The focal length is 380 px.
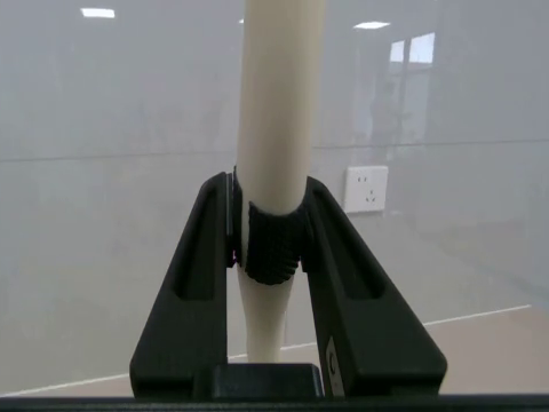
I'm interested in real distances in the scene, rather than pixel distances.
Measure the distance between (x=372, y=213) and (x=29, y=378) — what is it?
0.670 metres

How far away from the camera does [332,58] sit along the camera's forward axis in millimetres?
640

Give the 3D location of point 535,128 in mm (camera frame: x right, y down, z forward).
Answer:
(549, -163, 856)

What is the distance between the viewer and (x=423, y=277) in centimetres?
83.5

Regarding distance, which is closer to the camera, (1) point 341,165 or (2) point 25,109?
(2) point 25,109

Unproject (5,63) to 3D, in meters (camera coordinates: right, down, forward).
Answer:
(-0.366, -0.194, 0.480)

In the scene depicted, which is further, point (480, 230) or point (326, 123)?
point (480, 230)

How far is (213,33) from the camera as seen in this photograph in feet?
1.855

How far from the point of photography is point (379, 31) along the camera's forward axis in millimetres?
659

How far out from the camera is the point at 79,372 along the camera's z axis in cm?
60.1

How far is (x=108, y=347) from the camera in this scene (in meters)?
0.611

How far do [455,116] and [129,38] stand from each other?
2.006 ft

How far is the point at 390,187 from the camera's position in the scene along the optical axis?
0.752 metres

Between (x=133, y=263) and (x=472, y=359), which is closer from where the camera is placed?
(x=133, y=263)

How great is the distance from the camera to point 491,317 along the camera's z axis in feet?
3.005

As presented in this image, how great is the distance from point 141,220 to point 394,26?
1.757 feet

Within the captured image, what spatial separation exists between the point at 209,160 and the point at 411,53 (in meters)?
0.404
